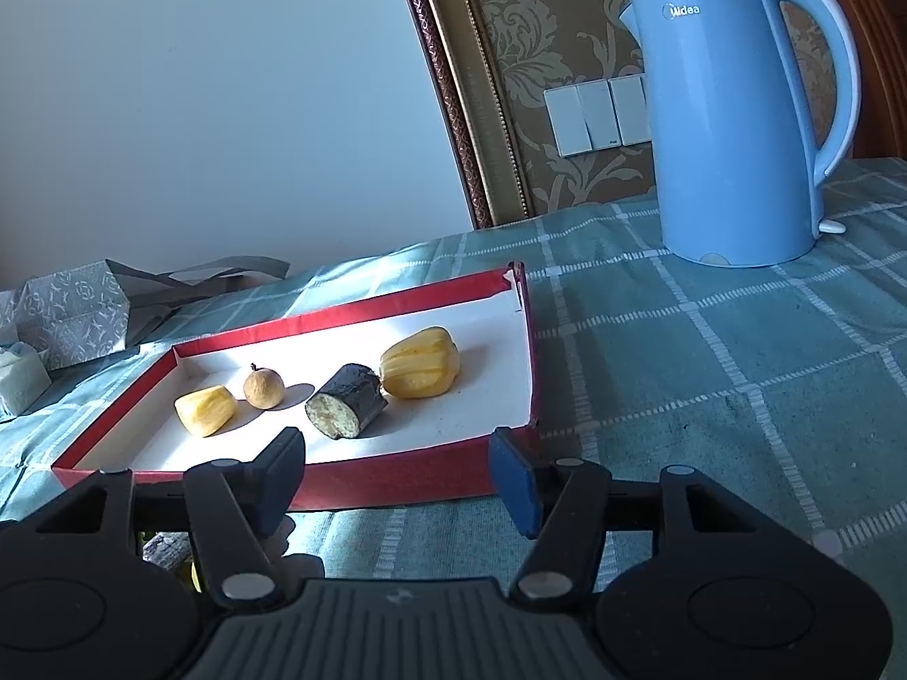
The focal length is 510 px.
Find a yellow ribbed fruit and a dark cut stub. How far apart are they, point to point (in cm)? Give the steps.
Yellow ribbed fruit: pixel (421, 362), depth ≈ 29.9 cm
Dark cut stub: pixel (345, 409), depth ≈ 27.1 cm
Difference in the image plane ≈ 4.8 cm
Depth difference = 29.9 − 27.1 = 2.8 cm
Distance = √(difference in the image plane² + depth difference²) = √(4.8² + 2.8²) = 5.6 cm
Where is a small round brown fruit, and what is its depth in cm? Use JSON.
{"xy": [264, 387], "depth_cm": 33.4}
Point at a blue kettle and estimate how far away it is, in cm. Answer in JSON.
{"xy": [735, 116], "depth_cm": 28.9}
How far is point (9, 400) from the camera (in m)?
0.491
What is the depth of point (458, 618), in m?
0.051
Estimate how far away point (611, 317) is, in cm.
32.4
